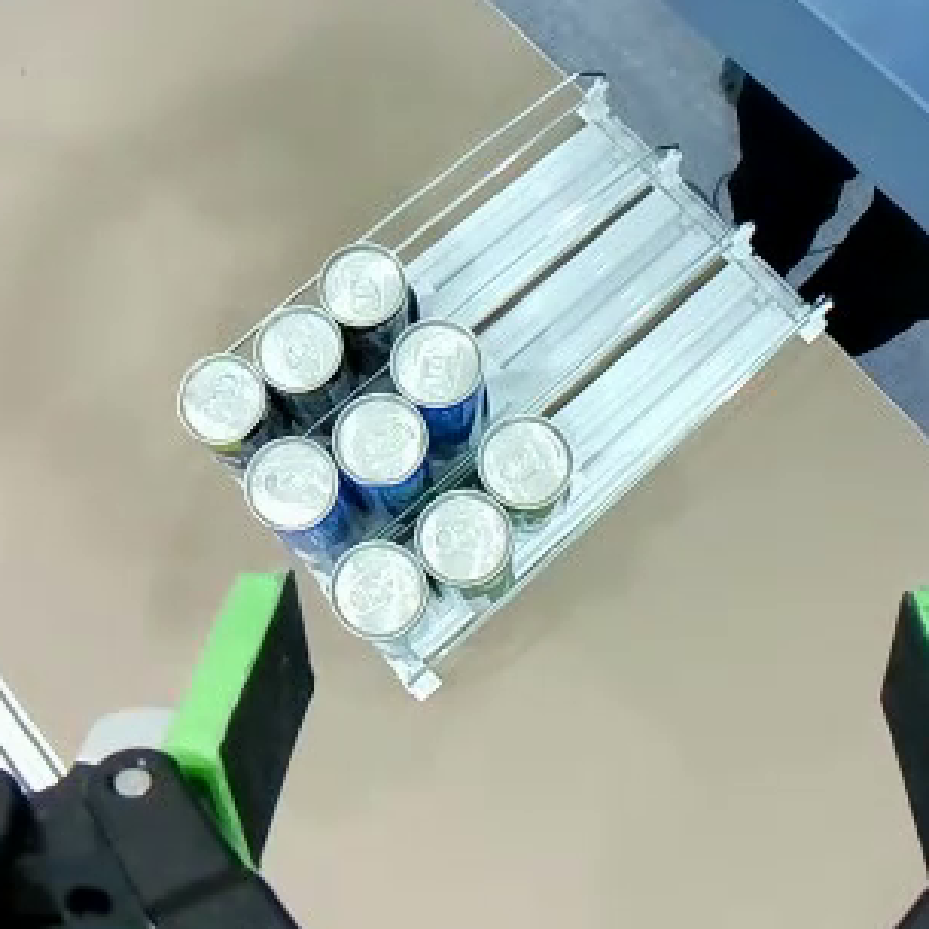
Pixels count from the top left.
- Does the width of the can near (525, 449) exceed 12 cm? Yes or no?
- no
